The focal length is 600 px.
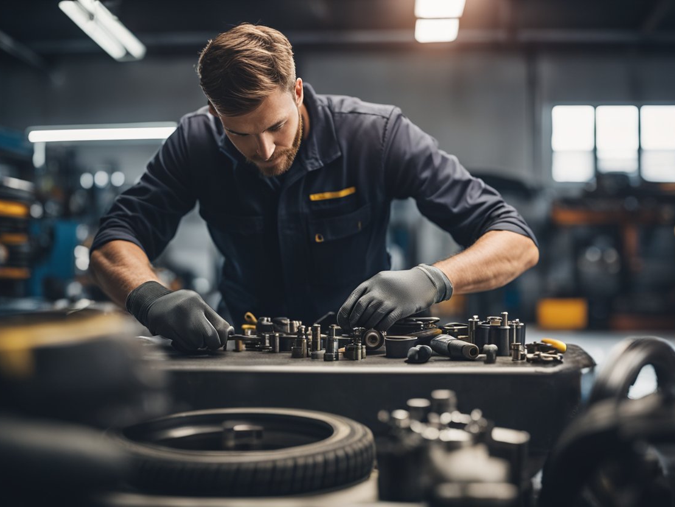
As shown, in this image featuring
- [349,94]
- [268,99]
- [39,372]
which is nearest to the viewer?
[39,372]

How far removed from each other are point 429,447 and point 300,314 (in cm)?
113

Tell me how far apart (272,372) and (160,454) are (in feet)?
0.78

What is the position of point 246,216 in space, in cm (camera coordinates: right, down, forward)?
(-25, -10, 162)

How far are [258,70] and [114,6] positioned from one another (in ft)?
14.2

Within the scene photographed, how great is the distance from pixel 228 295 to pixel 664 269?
7.51 meters

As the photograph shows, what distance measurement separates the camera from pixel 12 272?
15.9 feet

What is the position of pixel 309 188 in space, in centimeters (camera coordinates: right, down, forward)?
(-7, -17, 159)

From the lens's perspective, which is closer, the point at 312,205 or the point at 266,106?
the point at 266,106

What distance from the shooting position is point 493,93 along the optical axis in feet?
25.8

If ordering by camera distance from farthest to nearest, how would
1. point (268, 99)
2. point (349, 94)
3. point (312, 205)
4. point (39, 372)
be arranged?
point (349, 94) → point (312, 205) → point (268, 99) → point (39, 372)

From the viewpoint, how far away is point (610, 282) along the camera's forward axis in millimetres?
7389

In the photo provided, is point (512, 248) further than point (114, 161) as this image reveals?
No

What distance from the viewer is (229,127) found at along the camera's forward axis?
139 centimetres

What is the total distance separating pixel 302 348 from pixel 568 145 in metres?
7.74

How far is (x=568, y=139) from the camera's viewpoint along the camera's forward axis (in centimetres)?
784

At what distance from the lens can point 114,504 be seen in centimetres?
50

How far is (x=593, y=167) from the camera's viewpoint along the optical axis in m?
7.78

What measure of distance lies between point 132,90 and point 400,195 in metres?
7.40

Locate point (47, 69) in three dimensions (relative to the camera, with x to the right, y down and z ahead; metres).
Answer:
(-3.97, -2.52, 8.25)

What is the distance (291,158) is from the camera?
1.54 metres

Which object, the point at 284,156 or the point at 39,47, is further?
the point at 39,47

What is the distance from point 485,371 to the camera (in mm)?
761
